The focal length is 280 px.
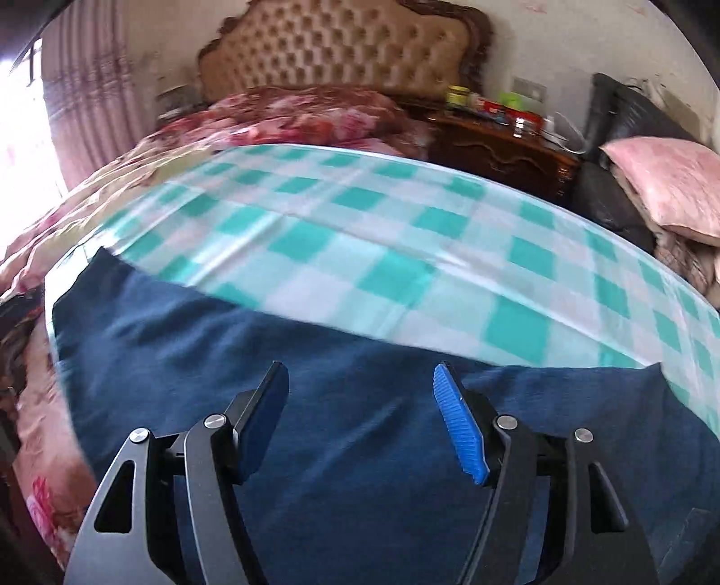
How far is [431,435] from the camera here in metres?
0.15

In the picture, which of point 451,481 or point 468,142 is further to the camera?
point 468,142

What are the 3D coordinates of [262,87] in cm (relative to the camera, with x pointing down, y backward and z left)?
(-136.5, -132.5, 64.0)

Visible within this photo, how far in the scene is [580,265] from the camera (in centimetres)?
25.3

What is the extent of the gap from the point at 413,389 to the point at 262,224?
0.856 ft

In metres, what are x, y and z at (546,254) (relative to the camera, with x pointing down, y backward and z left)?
(-0.051, -0.266, -0.213)

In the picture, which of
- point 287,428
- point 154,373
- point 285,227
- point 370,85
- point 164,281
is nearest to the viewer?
point 287,428

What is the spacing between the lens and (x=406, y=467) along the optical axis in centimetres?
13.5

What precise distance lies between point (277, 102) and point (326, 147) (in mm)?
892

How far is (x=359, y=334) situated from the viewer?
205 mm

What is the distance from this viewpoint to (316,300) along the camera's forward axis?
23.0cm

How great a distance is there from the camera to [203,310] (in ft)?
0.69

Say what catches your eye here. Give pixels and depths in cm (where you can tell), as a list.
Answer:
- wooden nightstand [500,144]: 76.9 cm
- pink cushion [671,180]
- black couch [602,199]
- green-and-white checked cloth [383,252]: 26.8 cm

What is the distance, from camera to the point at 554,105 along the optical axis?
805 millimetres

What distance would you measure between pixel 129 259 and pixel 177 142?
3.281 feet

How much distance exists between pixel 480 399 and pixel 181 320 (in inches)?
9.16

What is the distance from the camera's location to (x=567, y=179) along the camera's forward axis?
0.71 metres

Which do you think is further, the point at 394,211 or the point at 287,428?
the point at 394,211
